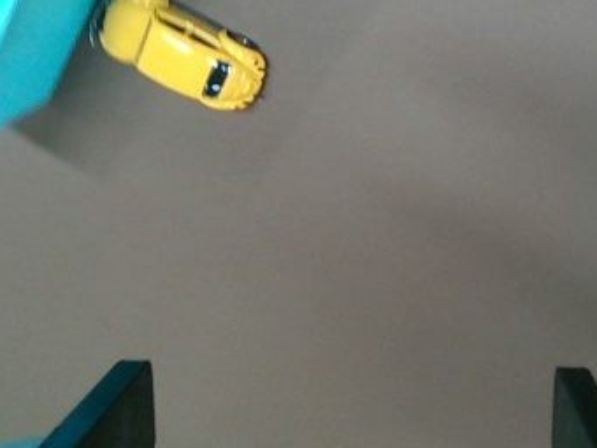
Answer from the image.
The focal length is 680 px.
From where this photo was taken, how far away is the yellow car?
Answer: 412 millimetres
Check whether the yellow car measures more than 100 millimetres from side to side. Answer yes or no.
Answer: No
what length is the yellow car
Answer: 113 millimetres
